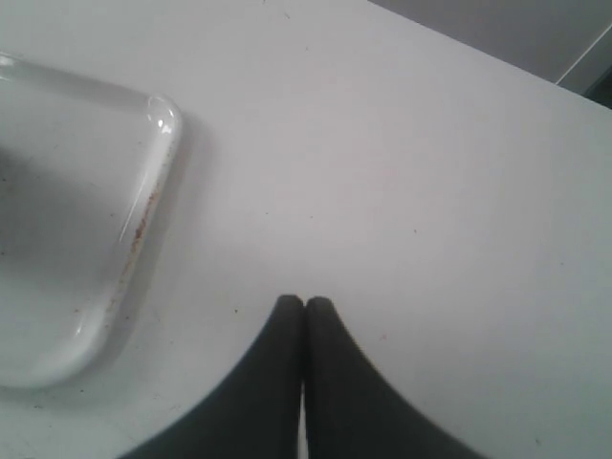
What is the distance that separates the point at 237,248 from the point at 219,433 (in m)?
0.227

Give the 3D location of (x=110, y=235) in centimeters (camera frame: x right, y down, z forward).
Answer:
(-11.1, 1.5, 27.1)

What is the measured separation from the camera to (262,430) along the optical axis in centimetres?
6.4

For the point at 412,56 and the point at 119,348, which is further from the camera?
the point at 412,56

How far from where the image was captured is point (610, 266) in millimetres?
354

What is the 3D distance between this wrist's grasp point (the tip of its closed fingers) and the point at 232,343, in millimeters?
148

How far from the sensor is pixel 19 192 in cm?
27.2

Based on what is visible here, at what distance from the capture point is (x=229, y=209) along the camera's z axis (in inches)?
11.83

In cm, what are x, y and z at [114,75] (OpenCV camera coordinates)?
(-13.5, -9.6, 33.7)

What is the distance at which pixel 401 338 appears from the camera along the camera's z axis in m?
0.282

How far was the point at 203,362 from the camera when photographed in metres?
0.249

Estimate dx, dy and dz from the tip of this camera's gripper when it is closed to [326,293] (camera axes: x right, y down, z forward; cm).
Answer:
(1.4, 1.9, 16.6)

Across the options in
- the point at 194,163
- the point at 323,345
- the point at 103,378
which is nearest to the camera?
the point at 323,345

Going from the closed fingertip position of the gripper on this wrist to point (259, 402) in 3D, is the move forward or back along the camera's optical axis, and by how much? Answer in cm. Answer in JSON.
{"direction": "back", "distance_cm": 4.8}

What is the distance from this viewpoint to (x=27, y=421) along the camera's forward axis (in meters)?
0.217

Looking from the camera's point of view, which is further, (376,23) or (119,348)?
(376,23)

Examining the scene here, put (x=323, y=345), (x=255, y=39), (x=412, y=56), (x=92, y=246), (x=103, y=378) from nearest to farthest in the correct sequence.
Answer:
(x=323, y=345) → (x=103, y=378) → (x=92, y=246) → (x=255, y=39) → (x=412, y=56)

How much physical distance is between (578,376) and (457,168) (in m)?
0.162

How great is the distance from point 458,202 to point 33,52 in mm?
320

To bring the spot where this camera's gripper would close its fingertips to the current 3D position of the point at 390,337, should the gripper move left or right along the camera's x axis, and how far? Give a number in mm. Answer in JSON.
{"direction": "right", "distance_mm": 51}

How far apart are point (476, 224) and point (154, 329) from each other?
0.230m

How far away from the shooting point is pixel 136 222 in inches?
10.88

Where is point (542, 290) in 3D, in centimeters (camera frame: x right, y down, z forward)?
(16.3, 5.5, 32.7)

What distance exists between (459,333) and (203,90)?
0.244 meters

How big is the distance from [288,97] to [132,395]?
0.768 ft

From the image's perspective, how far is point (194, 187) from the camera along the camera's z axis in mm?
304

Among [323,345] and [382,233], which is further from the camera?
[382,233]
